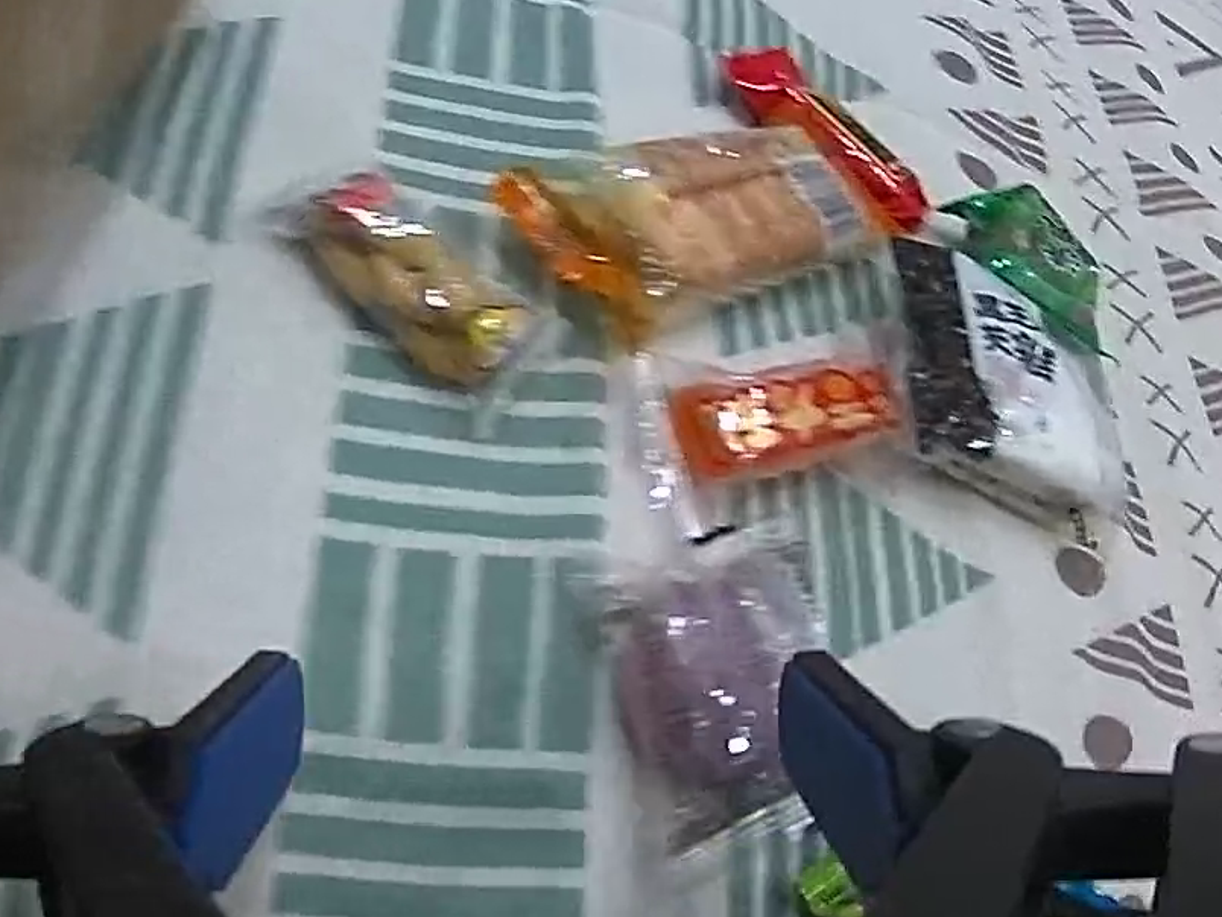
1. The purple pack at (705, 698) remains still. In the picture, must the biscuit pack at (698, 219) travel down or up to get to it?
Down.
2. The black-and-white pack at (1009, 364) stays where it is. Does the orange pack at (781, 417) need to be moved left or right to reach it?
Right.
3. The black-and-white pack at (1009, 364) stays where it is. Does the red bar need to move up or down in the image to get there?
Down.
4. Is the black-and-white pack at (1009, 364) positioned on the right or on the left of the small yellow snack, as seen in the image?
Right.
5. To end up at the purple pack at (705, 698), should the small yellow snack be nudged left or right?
Right.
